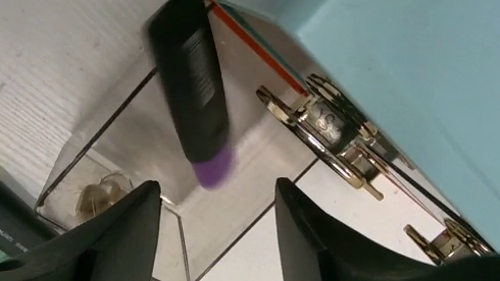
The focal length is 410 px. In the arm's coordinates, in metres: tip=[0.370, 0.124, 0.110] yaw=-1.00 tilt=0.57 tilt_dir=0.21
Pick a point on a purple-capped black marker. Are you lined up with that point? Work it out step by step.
Purple-capped black marker: at (181, 38)
Where the gripper would land: (205, 159)
Error right in the image ≈ -0.010 m
Error up in the image ≈ 0.053 m
Image right, in the arm's axes = (cos(yaw), sin(yaw)) = (cos(-1.00), sin(-1.00)) = (0.540, -0.841)
Image up, in the arm's axes = (-sin(yaw), cos(yaw)) = (0.841, 0.540)
Move = error right * image right + error up * image up = -0.010 * (0.540, -0.841) + 0.053 * (0.841, 0.540) = (0.039, 0.037) m
Target = tip + move = (0.370, 0.124) + (0.039, 0.037) = (0.409, 0.161) m
Distance to move = sqrt(0.039^2 + 0.037^2) = 0.054 m
Lined up (within 0.02 m)? 0.054 >= 0.02, so no
